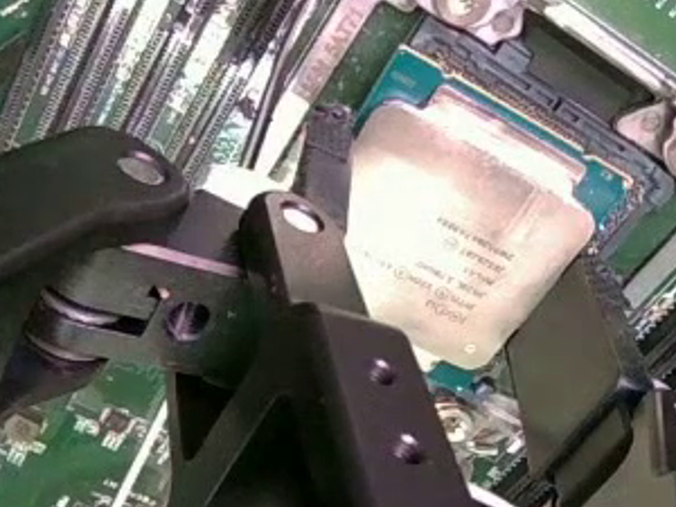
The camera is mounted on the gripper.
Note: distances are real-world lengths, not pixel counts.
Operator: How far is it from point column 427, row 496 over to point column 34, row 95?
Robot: around 10.8 centimeters
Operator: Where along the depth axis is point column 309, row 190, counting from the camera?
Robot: around 12.2 centimeters
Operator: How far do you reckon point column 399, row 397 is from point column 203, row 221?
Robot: around 4.2 centimeters
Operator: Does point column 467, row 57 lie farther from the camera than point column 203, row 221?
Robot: yes
